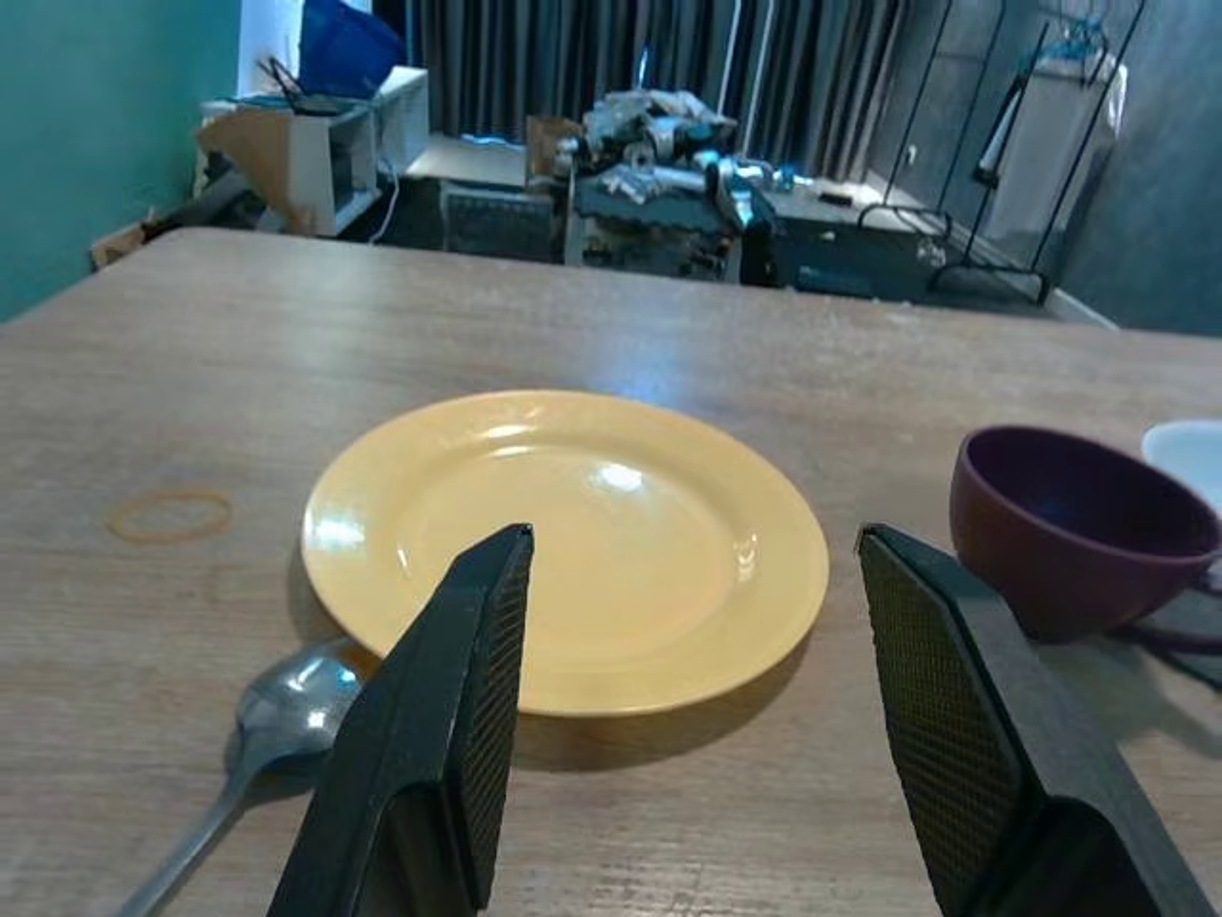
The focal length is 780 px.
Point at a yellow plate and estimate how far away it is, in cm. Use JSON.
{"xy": [566, 539], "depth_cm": 31.4}
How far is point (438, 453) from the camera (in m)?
0.346
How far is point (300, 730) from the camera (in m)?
0.220
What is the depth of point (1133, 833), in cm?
6.4
